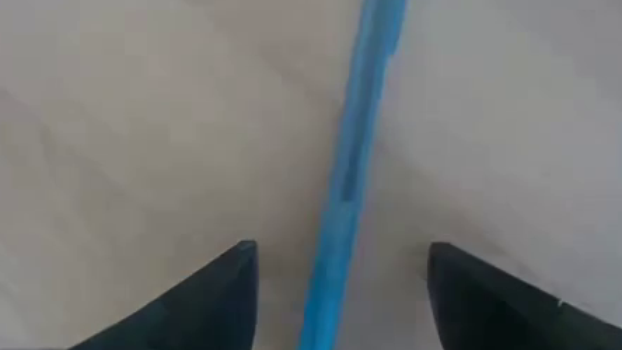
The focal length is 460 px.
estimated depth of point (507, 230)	10.3cm.
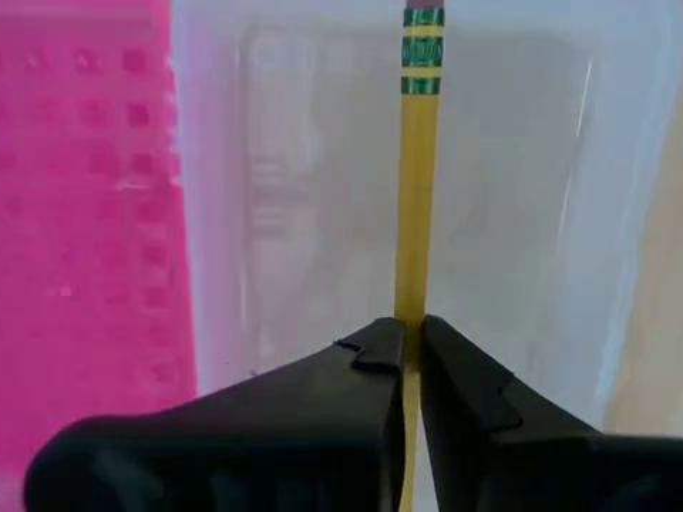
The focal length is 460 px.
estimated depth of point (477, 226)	17.1cm.
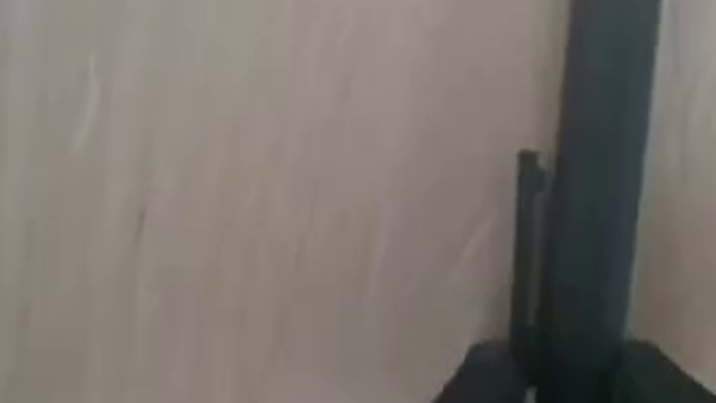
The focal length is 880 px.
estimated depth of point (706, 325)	9.3cm.
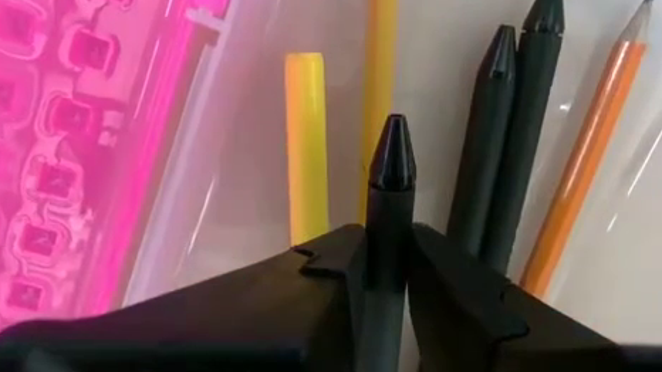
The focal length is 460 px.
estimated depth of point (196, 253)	12.9cm.
